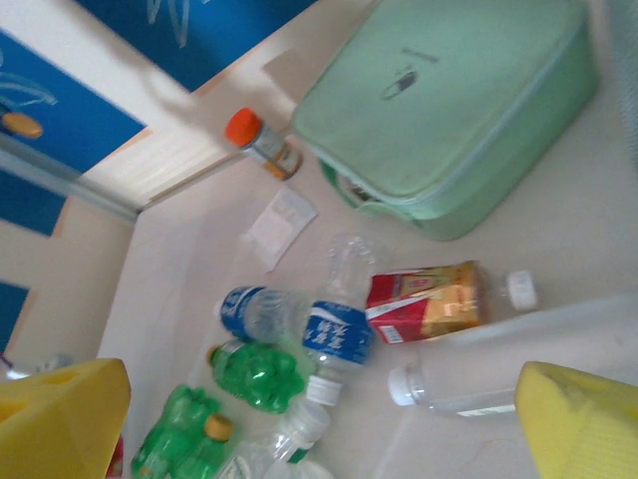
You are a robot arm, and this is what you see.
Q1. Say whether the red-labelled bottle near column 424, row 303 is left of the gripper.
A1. no

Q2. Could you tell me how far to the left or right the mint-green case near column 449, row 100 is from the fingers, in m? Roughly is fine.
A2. right: 0.11 m

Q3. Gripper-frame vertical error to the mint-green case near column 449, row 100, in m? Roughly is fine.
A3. up: 0.03 m

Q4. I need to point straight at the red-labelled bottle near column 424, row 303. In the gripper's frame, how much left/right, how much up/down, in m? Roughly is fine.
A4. right: 0.08 m; down: 0.11 m

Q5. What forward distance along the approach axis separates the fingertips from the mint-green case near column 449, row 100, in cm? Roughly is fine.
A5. 29 cm

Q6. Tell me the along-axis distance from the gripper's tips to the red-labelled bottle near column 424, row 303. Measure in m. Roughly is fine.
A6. 0.19 m

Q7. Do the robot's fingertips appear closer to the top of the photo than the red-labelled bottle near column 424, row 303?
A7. no

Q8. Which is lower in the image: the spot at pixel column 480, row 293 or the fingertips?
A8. the fingertips

